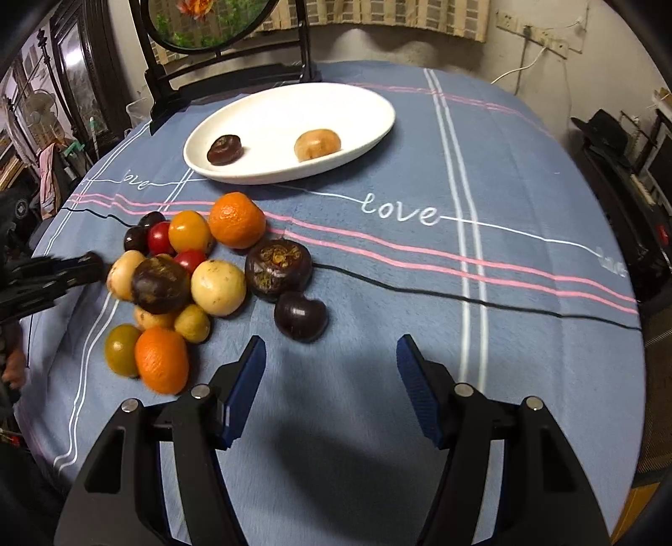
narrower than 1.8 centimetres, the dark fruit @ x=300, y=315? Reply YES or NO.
NO

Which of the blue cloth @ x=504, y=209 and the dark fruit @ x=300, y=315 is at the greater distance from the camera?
It would be the blue cloth.

